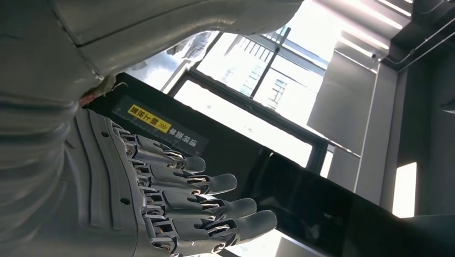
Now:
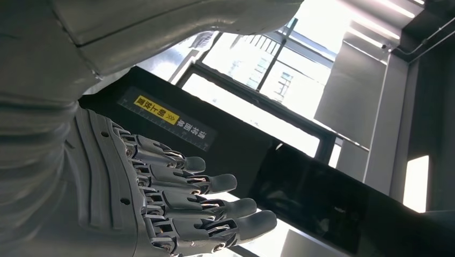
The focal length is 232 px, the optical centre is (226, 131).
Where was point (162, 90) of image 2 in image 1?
[155, 99]
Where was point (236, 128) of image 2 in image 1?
[226, 137]
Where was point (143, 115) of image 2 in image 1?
[136, 123]
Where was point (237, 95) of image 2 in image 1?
[231, 101]
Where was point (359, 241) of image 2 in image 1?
[343, 246]
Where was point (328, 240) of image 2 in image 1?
[314, 245]
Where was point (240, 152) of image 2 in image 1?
[230, 160]
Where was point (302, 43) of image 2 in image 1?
[295, 51]
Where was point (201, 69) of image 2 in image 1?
[195, 76]
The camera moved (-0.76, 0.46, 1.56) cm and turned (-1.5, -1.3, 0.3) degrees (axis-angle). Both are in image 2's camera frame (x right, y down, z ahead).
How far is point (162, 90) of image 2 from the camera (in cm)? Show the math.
Match in image 1: (155, 99)
Lens distortion: small
Without the rotation = (155, 99) rotated by (1.5, 1.3, -0.3) degrees = (160, 93)
Disparity in y = 93 - 90 = 3 px, too small to triangulate
Estimated depth ~ 45.2 cm
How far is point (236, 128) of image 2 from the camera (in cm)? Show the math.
Match in image 1: (226, 137)
Lens distortion: small
Without the rotation = (226, 137) rotated by (1.5, 1.3, -0.3) degrees = (231, 131)
Disparity in x = 231 - 236 = -5 px, too small to triangulate
Estimated depth ~ 44.6 cm
